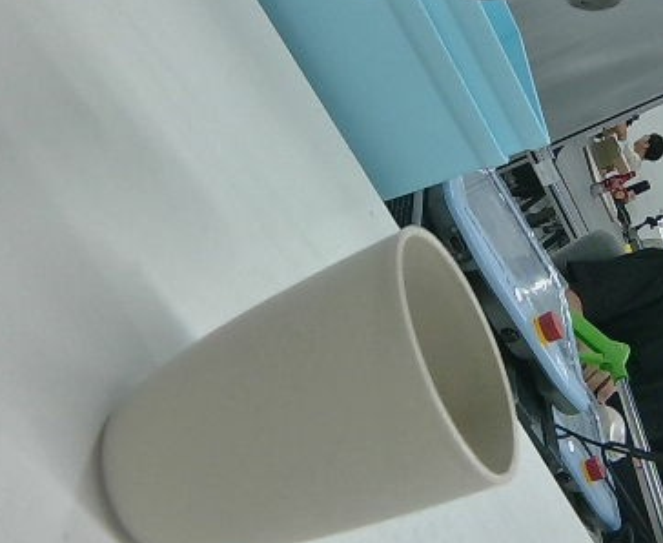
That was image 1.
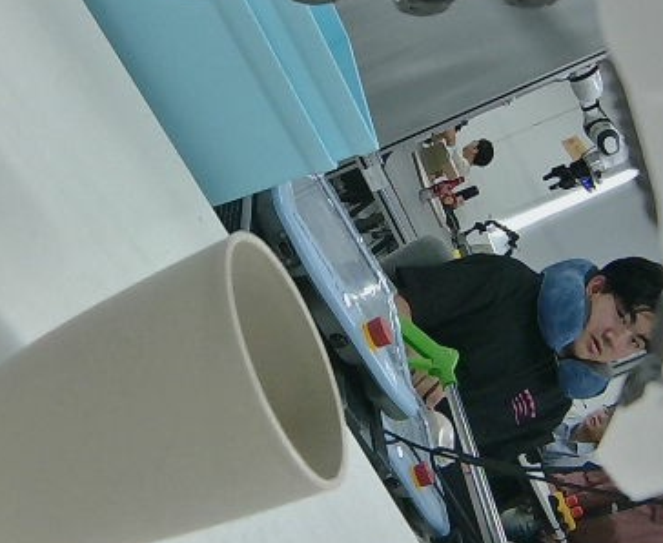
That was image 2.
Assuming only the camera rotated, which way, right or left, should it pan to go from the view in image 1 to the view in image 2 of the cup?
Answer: right
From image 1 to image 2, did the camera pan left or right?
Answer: right
